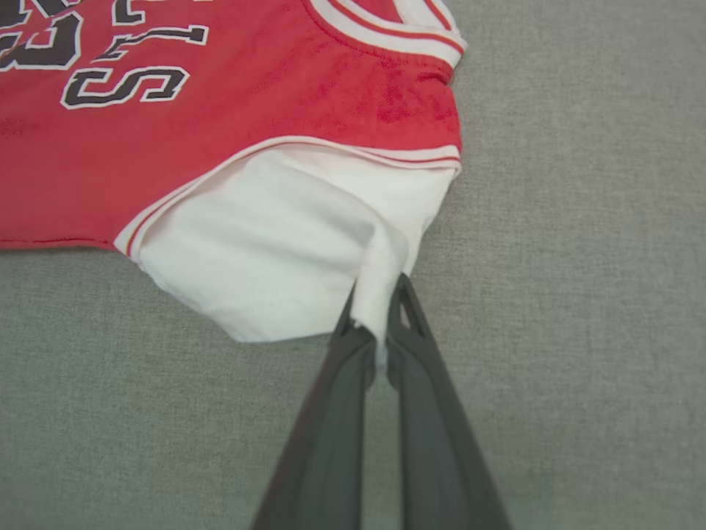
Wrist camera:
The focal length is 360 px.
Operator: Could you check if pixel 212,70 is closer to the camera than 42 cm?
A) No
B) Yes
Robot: B
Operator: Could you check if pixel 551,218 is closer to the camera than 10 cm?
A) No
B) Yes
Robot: A
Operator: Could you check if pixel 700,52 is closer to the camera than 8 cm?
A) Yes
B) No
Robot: B
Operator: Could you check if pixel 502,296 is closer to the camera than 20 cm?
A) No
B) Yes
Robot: B
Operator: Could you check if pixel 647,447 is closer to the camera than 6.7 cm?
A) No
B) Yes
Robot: A
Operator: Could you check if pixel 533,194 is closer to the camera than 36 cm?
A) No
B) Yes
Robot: B
